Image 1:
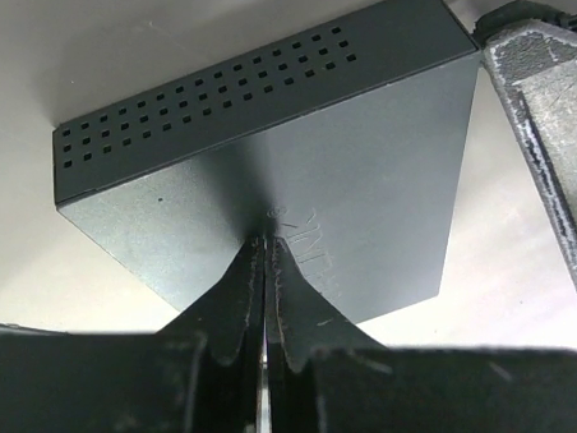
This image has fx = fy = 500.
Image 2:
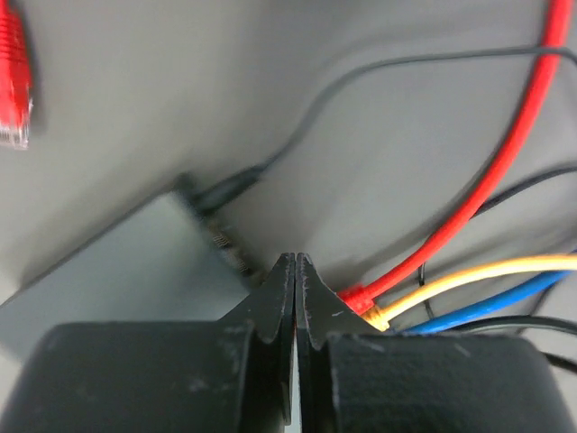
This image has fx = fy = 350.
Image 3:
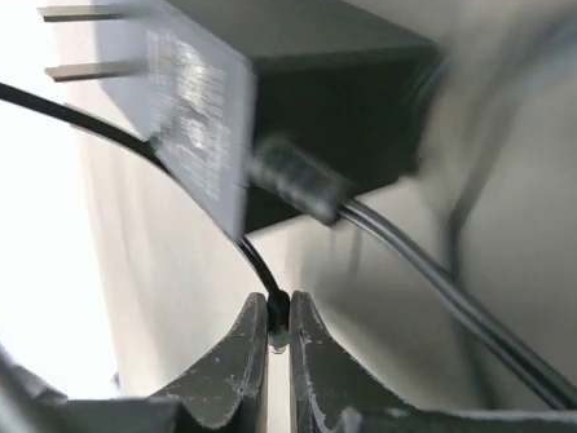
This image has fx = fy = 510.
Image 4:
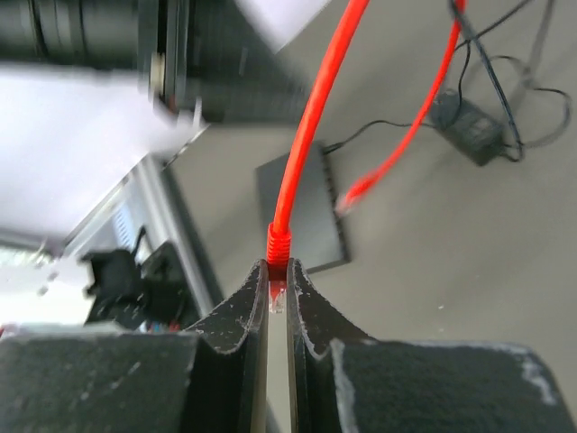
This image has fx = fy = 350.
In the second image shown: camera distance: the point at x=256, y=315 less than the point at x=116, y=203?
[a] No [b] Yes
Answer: b
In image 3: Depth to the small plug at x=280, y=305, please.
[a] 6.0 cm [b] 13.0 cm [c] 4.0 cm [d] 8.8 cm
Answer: b
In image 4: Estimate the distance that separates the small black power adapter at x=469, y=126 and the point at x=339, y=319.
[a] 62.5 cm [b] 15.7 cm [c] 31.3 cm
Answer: c
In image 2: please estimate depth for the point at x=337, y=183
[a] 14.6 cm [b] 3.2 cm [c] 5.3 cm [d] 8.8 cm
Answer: a
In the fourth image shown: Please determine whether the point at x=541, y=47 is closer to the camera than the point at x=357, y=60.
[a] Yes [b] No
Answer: a
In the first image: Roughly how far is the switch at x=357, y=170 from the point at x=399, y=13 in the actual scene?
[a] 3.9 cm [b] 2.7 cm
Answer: a
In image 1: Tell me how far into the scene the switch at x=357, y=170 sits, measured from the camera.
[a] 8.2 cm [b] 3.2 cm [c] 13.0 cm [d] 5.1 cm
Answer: c
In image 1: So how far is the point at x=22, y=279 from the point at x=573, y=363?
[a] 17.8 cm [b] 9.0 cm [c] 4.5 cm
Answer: a
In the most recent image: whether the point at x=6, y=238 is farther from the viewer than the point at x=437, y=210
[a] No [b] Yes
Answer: b
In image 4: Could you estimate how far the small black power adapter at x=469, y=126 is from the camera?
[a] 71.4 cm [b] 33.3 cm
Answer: b
